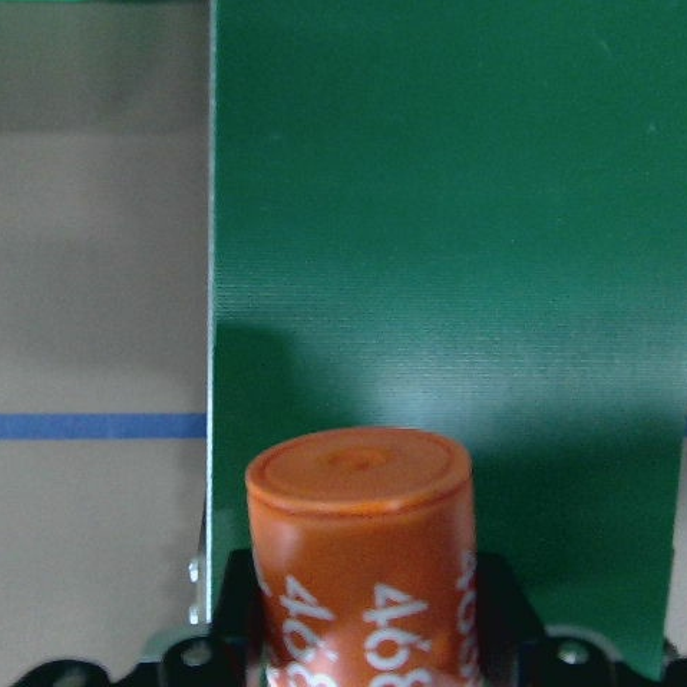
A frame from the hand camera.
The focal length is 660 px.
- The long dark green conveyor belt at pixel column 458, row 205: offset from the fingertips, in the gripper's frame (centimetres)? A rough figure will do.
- Shift 3 cm right, 9 cm up and 4 cm forward.
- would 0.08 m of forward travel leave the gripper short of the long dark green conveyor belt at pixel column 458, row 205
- No.
